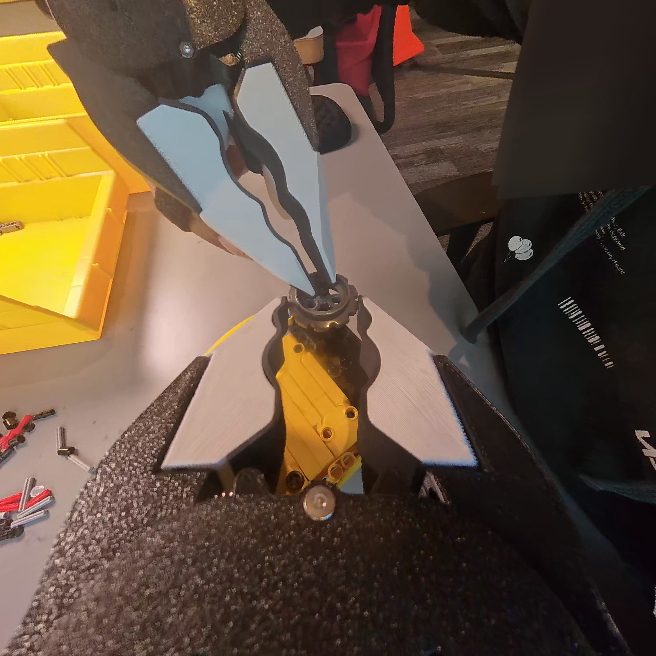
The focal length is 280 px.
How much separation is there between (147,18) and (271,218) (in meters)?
0.250

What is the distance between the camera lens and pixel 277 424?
0.072 metres

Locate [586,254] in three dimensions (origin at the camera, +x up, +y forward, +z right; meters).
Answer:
(0.048, 0.179, 0.168)

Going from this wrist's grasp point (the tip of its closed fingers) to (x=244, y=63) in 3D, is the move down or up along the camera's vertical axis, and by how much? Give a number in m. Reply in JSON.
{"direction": "up", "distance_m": 0.102}

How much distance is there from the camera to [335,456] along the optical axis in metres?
0.136

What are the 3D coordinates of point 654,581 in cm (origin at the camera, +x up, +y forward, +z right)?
(-17.7, 19.2, 22.8)

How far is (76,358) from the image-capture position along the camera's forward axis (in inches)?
10.78

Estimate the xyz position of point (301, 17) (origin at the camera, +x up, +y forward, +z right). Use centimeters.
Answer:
(24.4, 21.7, -2.1)

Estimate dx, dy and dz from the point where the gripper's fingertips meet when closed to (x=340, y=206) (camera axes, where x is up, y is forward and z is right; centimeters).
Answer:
(14.4, 20.7, 1.6)

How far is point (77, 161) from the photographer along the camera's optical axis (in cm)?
30.6

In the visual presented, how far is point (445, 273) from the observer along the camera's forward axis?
30.9cm

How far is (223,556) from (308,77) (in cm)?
70.9

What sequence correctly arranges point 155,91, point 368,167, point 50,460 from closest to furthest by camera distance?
point 155,91, point 50,460, point 368,167

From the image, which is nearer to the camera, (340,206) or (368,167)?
(340,206)

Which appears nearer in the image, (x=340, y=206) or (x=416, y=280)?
(x=416, y=280)

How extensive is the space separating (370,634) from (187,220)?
0.175 meters

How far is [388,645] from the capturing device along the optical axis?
0.037 m

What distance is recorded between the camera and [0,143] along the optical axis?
0.922 feet

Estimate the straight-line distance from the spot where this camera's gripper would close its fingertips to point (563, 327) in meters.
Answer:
0.180

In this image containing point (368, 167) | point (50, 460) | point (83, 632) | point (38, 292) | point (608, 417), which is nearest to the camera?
point (83, 632)

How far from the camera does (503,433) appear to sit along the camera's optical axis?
70 mm

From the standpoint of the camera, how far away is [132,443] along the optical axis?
0.218ft

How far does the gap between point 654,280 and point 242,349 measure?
22.4cm

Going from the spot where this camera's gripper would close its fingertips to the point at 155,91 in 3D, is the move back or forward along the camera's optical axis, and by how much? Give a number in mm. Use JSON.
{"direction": "back", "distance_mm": 39}

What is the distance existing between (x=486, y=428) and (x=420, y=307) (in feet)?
0.763

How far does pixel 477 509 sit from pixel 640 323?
0.630 feet

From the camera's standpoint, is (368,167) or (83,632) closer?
(83,632)
